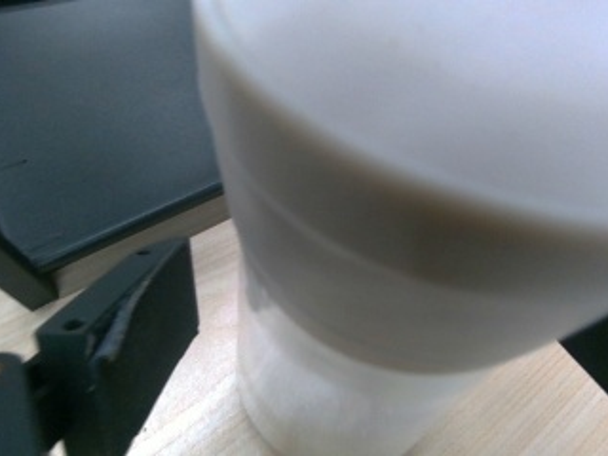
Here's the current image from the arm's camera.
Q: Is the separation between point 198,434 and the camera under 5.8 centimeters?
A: no
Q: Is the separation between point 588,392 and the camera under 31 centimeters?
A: yes
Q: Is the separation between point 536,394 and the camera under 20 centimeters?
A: yes
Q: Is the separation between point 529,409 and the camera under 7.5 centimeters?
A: no
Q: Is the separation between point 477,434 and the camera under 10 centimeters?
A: no
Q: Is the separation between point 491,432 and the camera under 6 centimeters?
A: no
